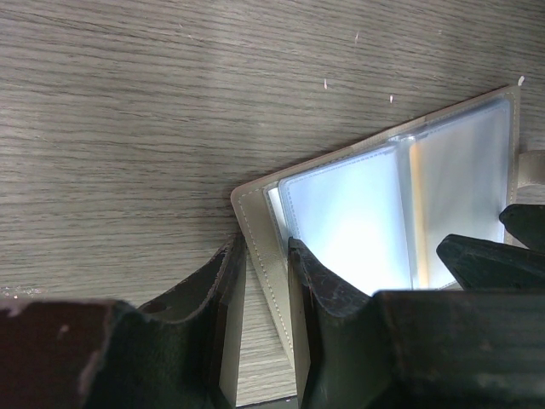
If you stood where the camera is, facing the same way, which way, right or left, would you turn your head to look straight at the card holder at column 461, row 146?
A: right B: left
A: right

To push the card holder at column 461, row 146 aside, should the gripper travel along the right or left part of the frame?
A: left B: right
B: right

